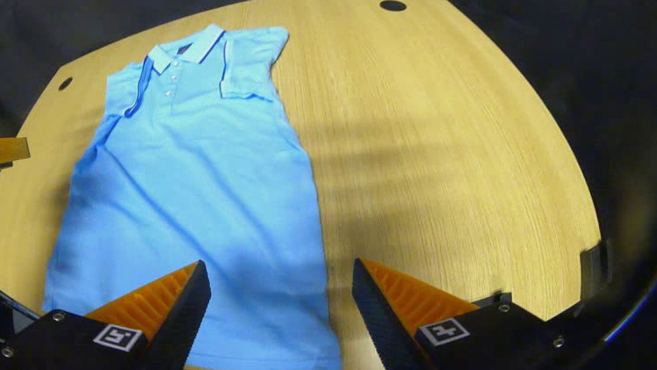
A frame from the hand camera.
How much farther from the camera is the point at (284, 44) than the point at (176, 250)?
13.9cm.
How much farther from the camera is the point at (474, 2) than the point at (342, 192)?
23.8cm.
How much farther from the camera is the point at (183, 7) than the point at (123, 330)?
40.0cm.
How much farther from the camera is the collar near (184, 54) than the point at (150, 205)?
13.0cm.
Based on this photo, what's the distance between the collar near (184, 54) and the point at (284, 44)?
19.1cm.
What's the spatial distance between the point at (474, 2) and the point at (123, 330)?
87.0cm.
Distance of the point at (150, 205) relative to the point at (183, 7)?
54.7cm.
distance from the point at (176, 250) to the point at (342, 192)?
18.3cm.
